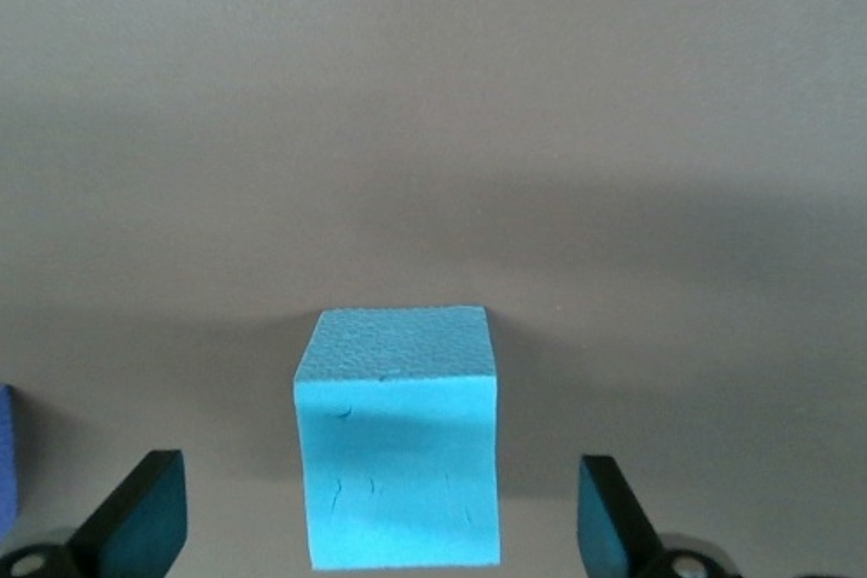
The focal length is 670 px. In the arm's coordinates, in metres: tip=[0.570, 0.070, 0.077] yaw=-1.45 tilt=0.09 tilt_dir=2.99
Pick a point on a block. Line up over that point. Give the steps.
Block: pixel (395, 386)
Where the gripper would land: (394, 419)
Gap right in the picture ≈ 0.000 m
Gap up in the picture ≈ 0.009 m
Picture right, in the arm's axes = (cos(yaw), sin(yaw)) = (cos(-1.45), sin(-1.45)) = (0.121, -0.993)
Picture up, in the arm's axes = (-sin(yaw), cos(yaw)) = (0.993, 0.121)
Move = gap right * picture right + gap up * picture up = 0.000 * (0.121, -0.993) + 0.009 * (0.993, 0.121) = (0.009, 0.001) m
Target = tip + move = (0.570, 0.070) + (0.009, 0.001) = (0.579, 0.071) m
Length of the move = sqrt(0.009^2 + 0.001^2) = 0.009 m
Lined up before the move (within 0.02 m)? 0.009 < 0.02, so yes
